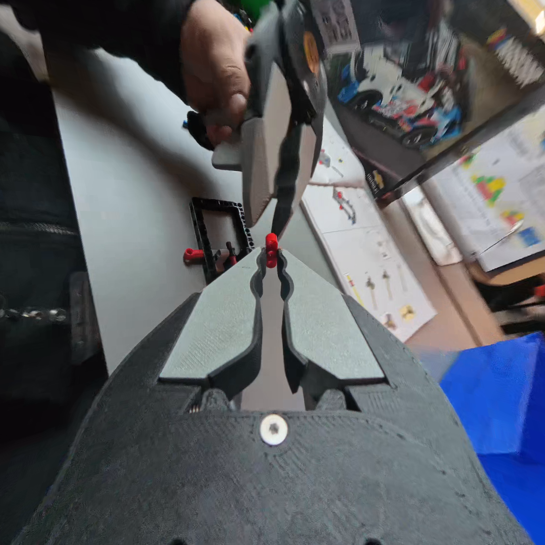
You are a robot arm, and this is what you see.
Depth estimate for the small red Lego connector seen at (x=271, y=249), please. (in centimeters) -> about 14.5 centimeters
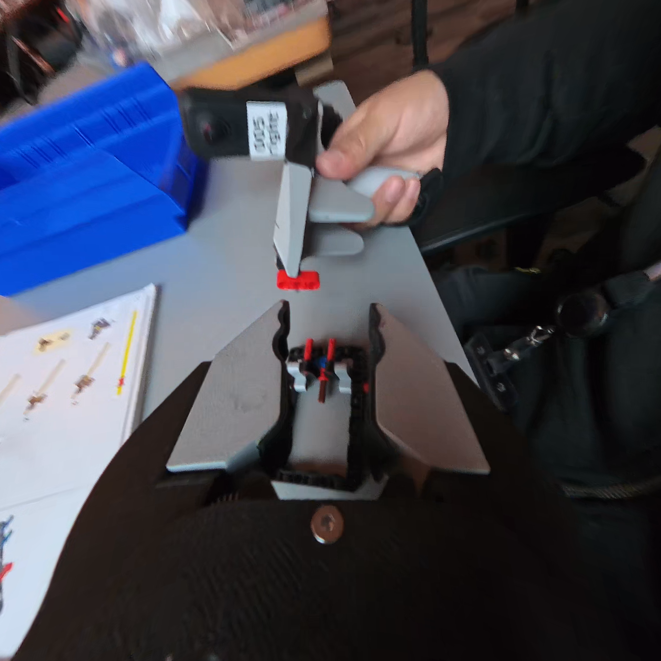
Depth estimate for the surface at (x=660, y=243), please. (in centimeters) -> about 14.6 centimeters
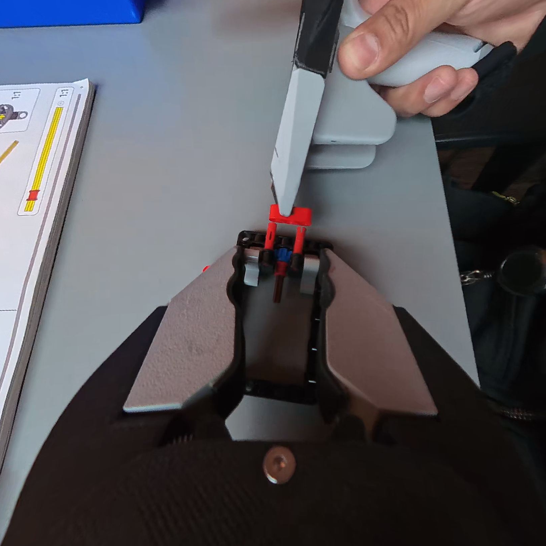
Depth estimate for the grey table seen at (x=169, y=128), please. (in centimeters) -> about 20.4 centimeters
